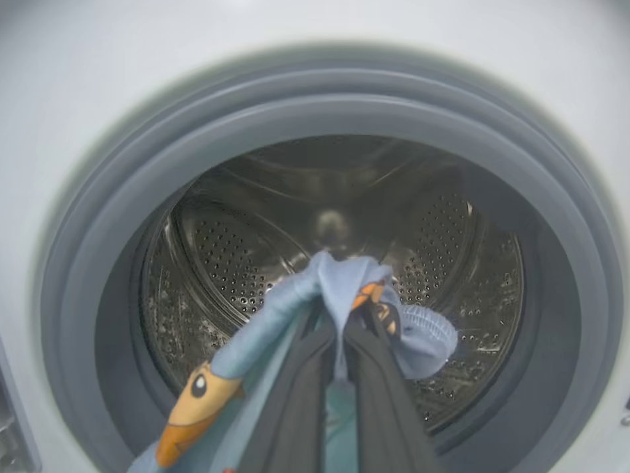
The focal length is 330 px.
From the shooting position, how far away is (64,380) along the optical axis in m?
0.16

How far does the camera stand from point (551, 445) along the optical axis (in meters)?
0.19

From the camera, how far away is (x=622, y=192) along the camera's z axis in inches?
5.45

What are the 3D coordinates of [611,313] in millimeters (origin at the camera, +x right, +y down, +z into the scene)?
(156, 41, 155)

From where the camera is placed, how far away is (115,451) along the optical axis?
18.2 cm

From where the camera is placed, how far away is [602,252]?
0.484ft

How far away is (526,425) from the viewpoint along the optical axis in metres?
0.20

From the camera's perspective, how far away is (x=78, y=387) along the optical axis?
16.2 centimetres

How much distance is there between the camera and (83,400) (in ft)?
0.54

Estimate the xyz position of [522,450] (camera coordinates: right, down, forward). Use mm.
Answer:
(137, 142, 203)

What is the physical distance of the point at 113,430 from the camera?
180mm
